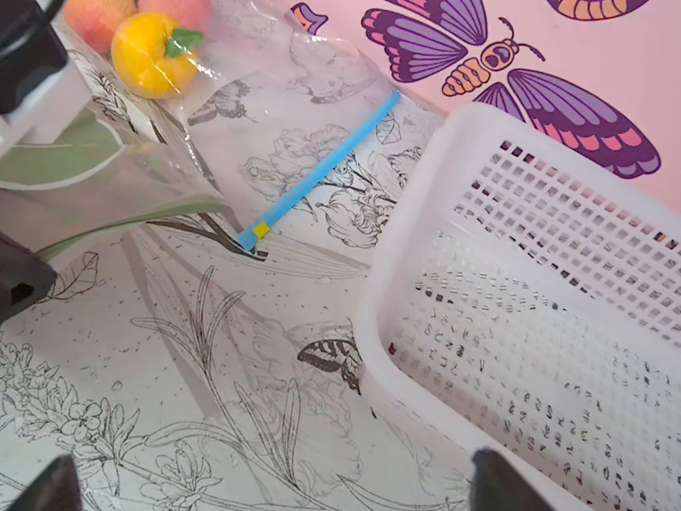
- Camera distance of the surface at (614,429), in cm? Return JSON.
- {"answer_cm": 44.4}
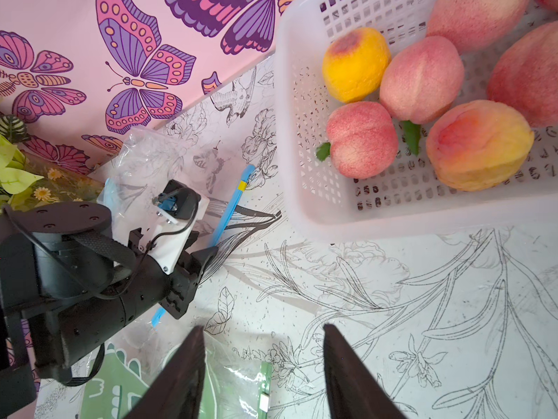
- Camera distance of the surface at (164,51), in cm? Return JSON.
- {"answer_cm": 41.4}
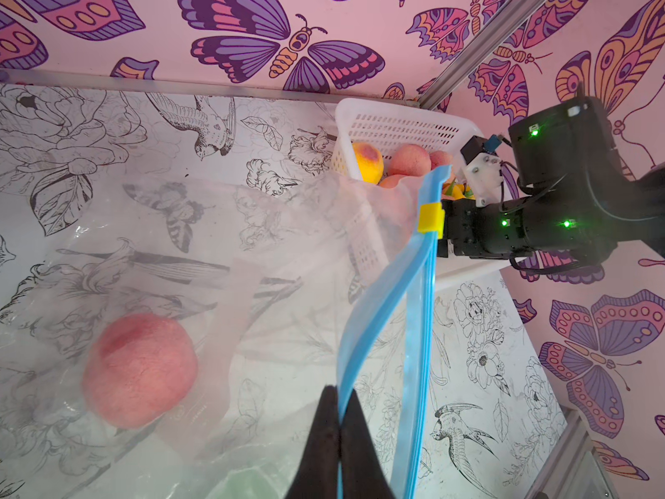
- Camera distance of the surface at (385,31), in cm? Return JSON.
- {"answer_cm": 46.2}
